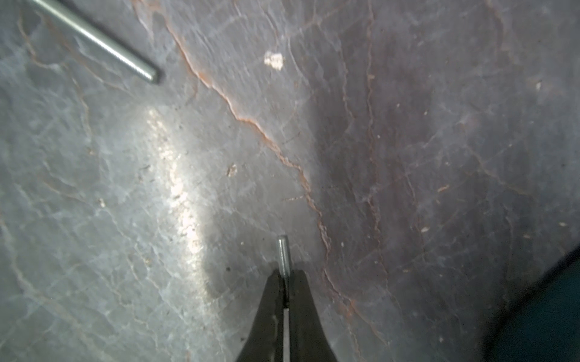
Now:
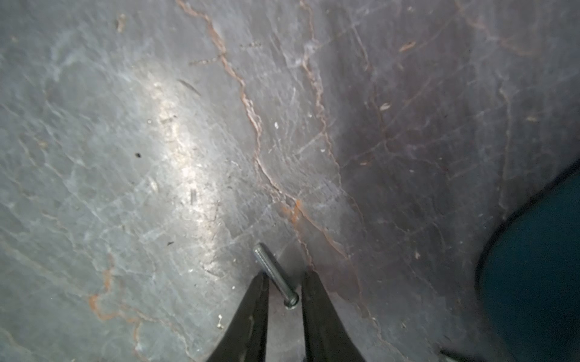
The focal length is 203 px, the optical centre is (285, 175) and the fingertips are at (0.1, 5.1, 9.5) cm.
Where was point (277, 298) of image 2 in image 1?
out of view
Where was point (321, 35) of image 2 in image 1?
[382, 180]
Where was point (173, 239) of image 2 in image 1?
[246, 335]
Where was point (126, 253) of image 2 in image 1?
[202, 349]
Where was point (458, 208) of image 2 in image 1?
[473, 302]
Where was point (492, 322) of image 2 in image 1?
out of view
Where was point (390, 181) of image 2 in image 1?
[424, 284]
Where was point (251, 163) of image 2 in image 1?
[319, 273]
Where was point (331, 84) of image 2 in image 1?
[387, 214]
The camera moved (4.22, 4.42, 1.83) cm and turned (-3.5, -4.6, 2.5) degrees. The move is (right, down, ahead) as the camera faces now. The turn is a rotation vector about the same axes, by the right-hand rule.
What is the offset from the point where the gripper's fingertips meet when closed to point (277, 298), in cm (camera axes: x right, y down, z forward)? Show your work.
In image 1: out of view, so can't triangulate
Depth by eye ≈ 10.3 cm
Right of the camera ≈ -0.4 cm
Down from the camera ≈ 5.9 cm
Offset = (right, down, depth) - fingertips = (-0.4, 5.9, 10.3) - (0.1, 5.1, 9.5) = (-0.5, 0.8, 0.8) cm
Between the fingers? maybe
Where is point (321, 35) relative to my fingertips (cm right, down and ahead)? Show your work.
In image 1: (382, 180)
Lens distortion: small, but non-square pixels can throw off triangulation
Depth by eye ≈ 7.7 cm
Right of the camera ≈ 1.4 cm
Down from the camera ≈ -5.0 cm
Offset = (right, down, depth) - fingertips = (1.4, -5.0, 7.7) - (0.1, 5.1, 9.5) = (1.3, -10.1, -1.8) cm
Between the fingers? no
